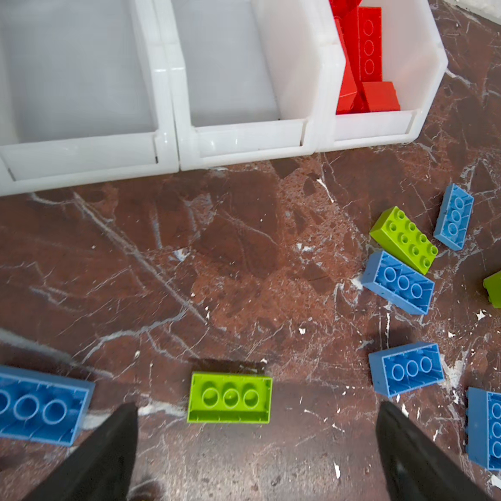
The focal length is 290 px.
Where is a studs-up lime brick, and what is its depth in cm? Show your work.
Location: (396, 232)
Opposite edges: (379, 216), (429, 266)
Apparent size = sqrt((429 - 379)^2 + (266 - 216)^2) = 71 px
Actual size: about 6.7 cm
Depth = focal length * actual size / apparent size = 290 * 6.7 / 71 = 27.4 cm
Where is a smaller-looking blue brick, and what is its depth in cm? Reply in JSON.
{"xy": [487, 406], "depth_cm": 27.8}
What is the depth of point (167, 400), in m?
0.221
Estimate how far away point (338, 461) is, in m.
0.251
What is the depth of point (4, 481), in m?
0.188
